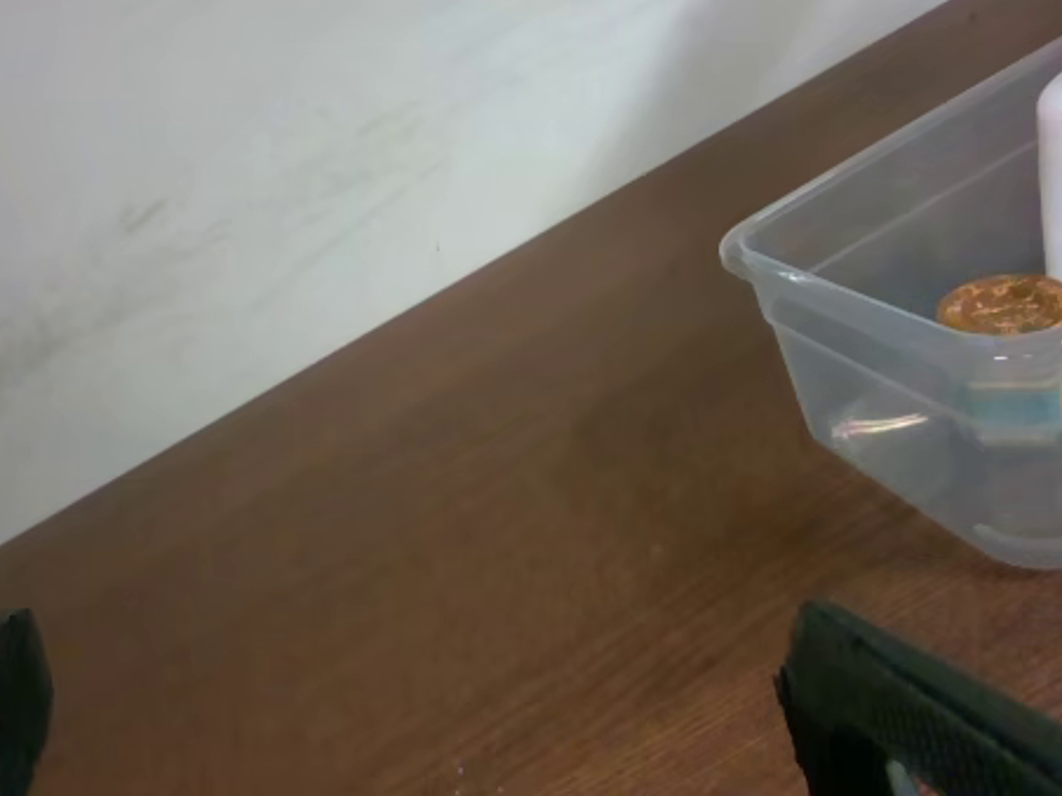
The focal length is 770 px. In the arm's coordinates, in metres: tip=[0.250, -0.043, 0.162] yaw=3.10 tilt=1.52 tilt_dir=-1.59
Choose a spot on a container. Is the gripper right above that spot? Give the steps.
Container: pixel (1009, 430)
Going straight down, the gripper lands: below the image
Gap right in the image ≈ 0.131 m
Gap up in the image ≈ 0.111 m
Image right, in the arm's axes = (cos(yaw), sin(yaw)) = (cos(3.10), sin(3.10)) = (-0.999, 0.042)
Image up, in the arm's axes = (-sin(yaw), cos(yaw)) = (-0.042, -0.999)
Move = gap right × image right + gap up × image up = 0.131 × (-0.999, 0.042) + 0.111 × (-0.042, -0.999) = (-0.136, -0.105) m
Target = tip + move = (0.250, -0.043) + (-0.136, -0.105) = (0.114, -0.148) m
Length of the move = √((-0.136)² + (-0.105)²) = 0.172 m
Lined up (within 0.02 m)? 0.172 ≥ 0.02, so no
